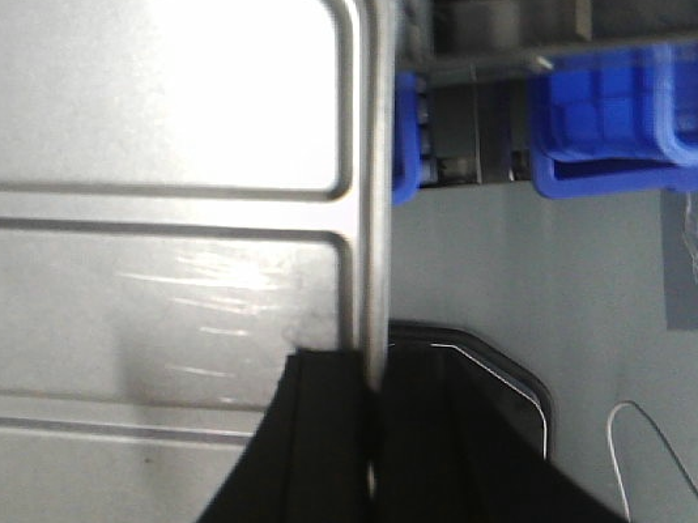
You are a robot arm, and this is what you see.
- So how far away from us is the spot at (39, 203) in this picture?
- It's 13.4 centimeters away.
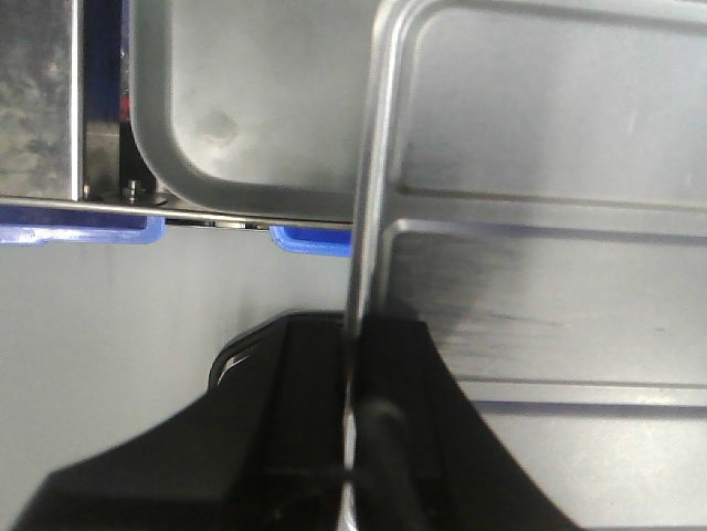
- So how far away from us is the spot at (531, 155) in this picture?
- It's 12.6 centimeters away.
